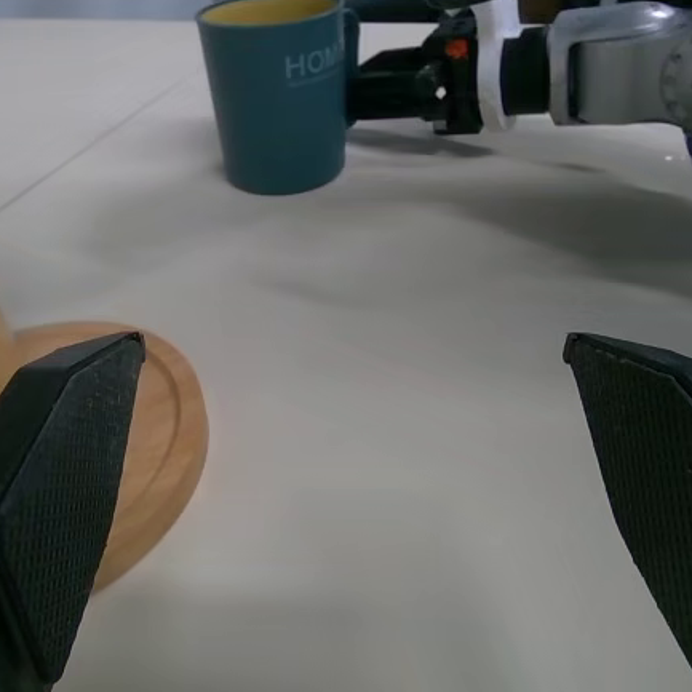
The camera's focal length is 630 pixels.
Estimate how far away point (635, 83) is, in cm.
31.2
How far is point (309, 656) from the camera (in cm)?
16.5
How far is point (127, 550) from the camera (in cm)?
18.8
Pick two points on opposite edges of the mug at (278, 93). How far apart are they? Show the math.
Physical size: about 7.5 cm
Endpoints: (214, 105), (348, 80)
Apparent size = sqrt((348 - 214)^2 + (105 - 80)^2) = 136 px
